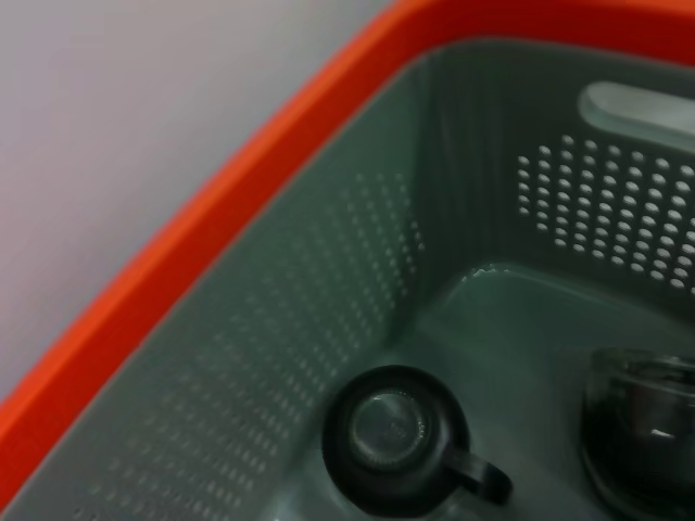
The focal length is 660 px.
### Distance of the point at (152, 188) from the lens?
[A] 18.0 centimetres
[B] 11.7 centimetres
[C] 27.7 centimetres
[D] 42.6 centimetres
[C]

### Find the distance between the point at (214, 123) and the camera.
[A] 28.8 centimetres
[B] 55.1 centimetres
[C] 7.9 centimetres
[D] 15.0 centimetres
[A]

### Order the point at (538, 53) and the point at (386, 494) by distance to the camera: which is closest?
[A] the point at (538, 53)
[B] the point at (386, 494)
[A]

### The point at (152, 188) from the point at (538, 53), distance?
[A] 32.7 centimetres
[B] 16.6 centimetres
[B]

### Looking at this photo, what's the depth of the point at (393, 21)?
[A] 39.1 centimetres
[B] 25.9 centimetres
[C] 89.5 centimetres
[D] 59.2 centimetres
[B]

